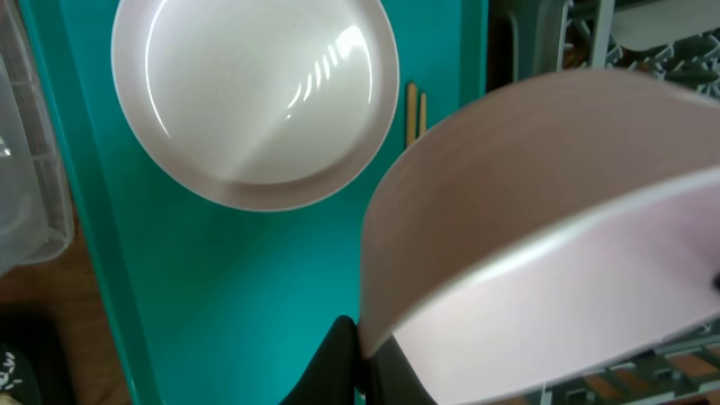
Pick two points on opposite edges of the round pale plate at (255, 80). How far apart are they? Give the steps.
Real size ≈ 18.2 cm
Opposite edges: (120, 105), (395, 105)
Apparent size = 395 - 120 = 275 px
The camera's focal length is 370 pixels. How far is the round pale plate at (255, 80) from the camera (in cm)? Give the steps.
Distance from the camera = focal length × real size / apparent size = 370 × 18.2 / 275 = 24.5 cm
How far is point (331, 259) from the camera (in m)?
0.311
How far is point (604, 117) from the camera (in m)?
0.071
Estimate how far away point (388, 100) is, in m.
0.270
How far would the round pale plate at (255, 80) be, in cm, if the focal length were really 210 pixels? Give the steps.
Distance from the camera = focal length × real size / apparent size = 210 × 18.2 / 275 = 13.9 cm
